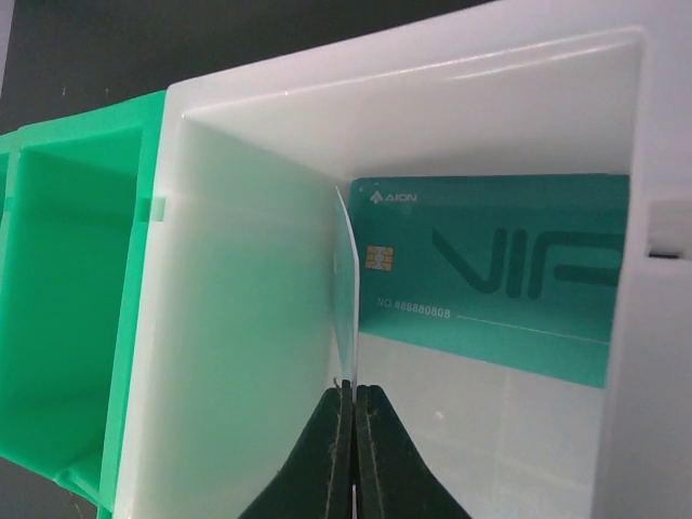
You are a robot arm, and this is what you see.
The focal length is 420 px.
(1) Okay, how far behind pixel (537, 230) does pixel (201, 44) sit? Roughly is fine.
Solution: 0.13 m
(2) distance camera pixel (147, 40)
Roughly is fine.
Solution: 0.29 m
(3) is pixel (254, 422) more distant from the lens than pixel (619, 97)
Solution: yes
(4) Depth to pixel (304, 280), please. Roughly is fine.
Solution: 0.15 m
(5) What distance is pixel (590, 200) from the camera at? Roughly is fine.
Solution: 0.11 m
(6) How far is pixel (254, 422) to pixel (304, 280)? Roughly is fine.
Solution: 0.05 m
